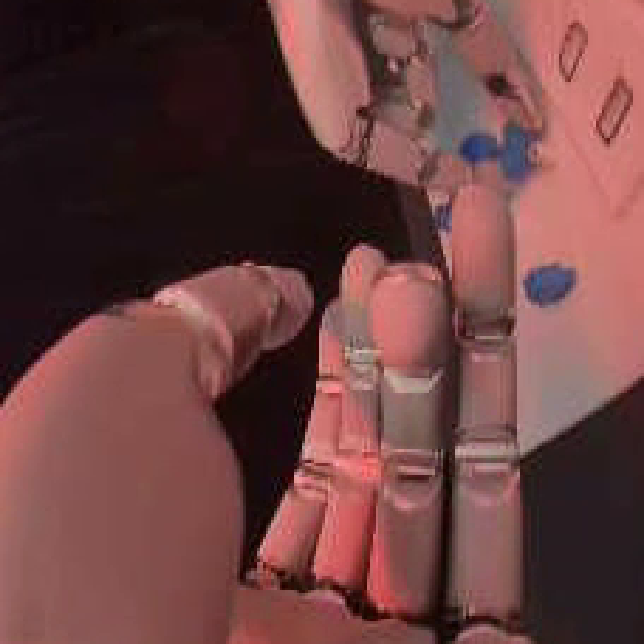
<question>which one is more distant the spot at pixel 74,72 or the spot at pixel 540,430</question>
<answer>spot at pixel 74,72</answer>
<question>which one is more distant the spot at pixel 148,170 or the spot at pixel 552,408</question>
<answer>spot at pixel 148,170</answer>
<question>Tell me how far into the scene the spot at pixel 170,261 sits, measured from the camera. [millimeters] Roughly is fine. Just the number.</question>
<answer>640</answer>
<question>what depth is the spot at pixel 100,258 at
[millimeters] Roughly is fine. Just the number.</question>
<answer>637</answer>
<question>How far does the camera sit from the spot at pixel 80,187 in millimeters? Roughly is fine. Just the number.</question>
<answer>696</answer>
